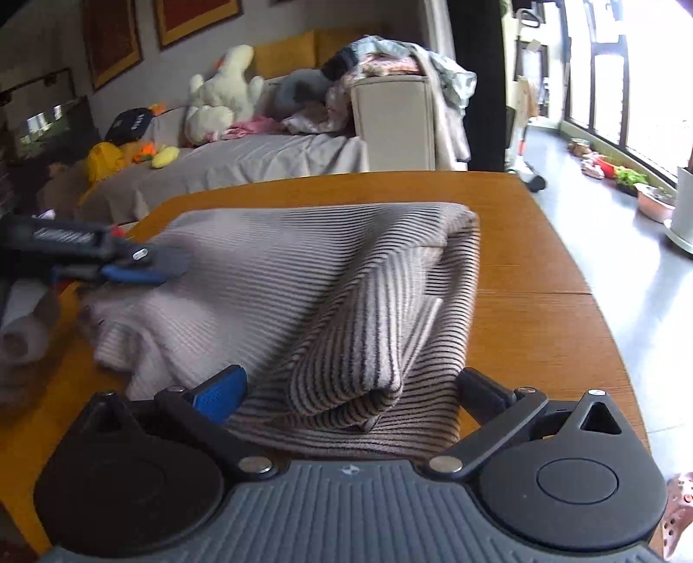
How far is it from the wooden table at <533, 269> over to point <180, 109>, in metres? Answer: 2.18
Can you estimate how far point <181, 180> is from point <187, 169>, in metres? Answer: 0.06
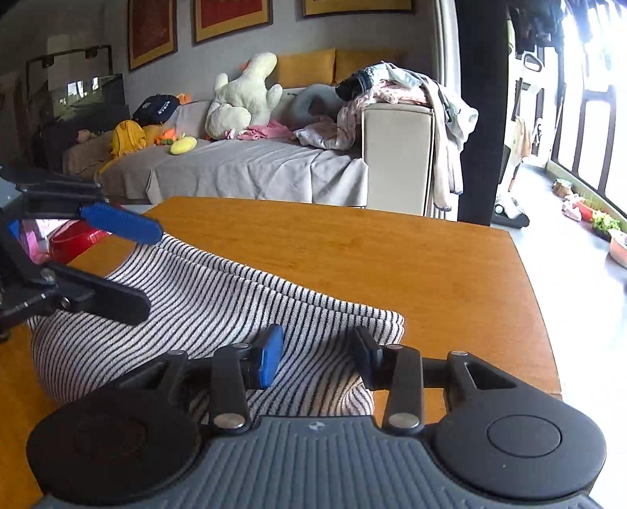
How far is it from the garment at <218, 312> over to the worktop at <392, 253>, in metres? Answer: 0.21
Can you estimate how far point <151, 214> is from point <548, 194>, in metres? Answer: 3.09
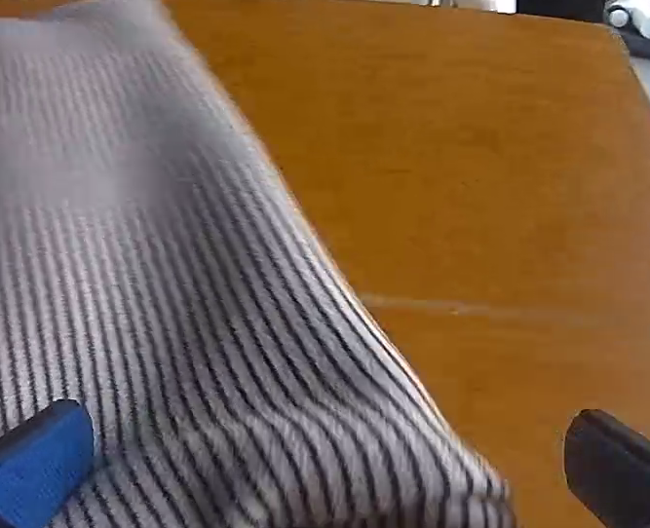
How far is it from the wooden table at <465, 188> over to the striped garment at <46, 246>, in metres? Answer: 0.16
Can you estimate how far point <91, 77> is from point <488, 445>, in metres? Answer: 0.17
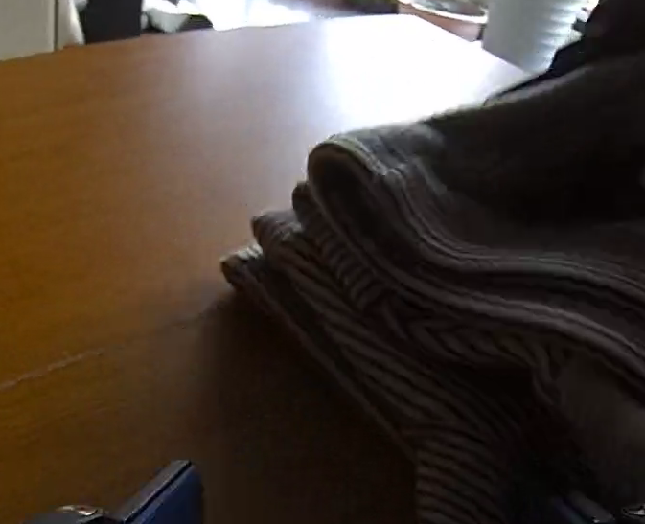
How far is it from point <334, 520> over to point <417, 49>, in metres? Answer: 0.41
Can you estimate how far point <505, 295> is from point <430, 186>, in metres? Answer: 0.04
